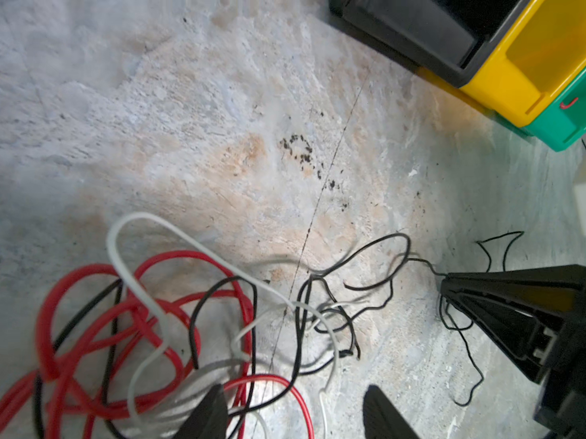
the yellow bin at (546, 48) side relative to gripper (left/right): Right
the black bin at (446, 33) side relative to gripper (left/right): Right
the yellow bin at (546, 48) approach depth from the gripper tips: 232 millimeters
fingers to the black bin at (446, 33) forward along the gripper's axis: 145 millimeters
wrist frame vert delta from the gripper axis to the black bin at (446, 33): 123 millimeters up
hand-cam up/down offset from the gripper's centerline to the yellow bin at (546, 48): 129 millimeters up
